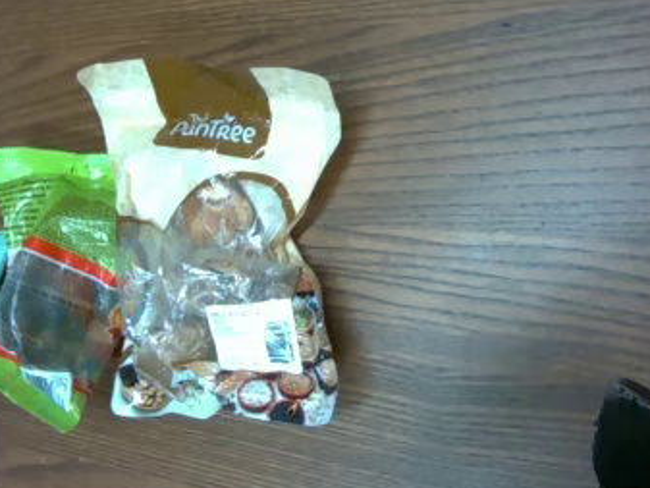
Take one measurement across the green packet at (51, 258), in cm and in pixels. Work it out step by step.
Physical size ≈ 15.9 cm
Edges: (26, 407), (70, 152)
Size in the image = √((70 − 26)² + (407 − 152)²) = 259 px
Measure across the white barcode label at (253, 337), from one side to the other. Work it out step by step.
Physical size ≈ 3.6 cm
Edges: (250, 306), (256, 369)
Size in the image = √((256 − 250)² + (369 − 306)²) = 63 px
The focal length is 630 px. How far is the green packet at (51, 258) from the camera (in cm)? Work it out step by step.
Depth = focal length × physical size / size in the image = 630 × 15.9 / 259 = 38.7 cm
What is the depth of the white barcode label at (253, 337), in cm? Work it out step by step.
Depth = focal length × physical size / size in the image = 630 × 3.6 / 63 = 36.0 cm
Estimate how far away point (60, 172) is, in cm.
41.4
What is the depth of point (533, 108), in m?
0.332
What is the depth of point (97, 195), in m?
0.408
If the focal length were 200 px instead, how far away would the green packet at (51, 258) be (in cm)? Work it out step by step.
Depth = focal length × physical size / size in the image = 200 × 15.9 / 259 = 12.3 cm
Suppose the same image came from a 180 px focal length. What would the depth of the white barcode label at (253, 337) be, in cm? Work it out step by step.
Depth = focal length × physical size / size in the image = 180 × 3.6 / 63 = 10.3 cm
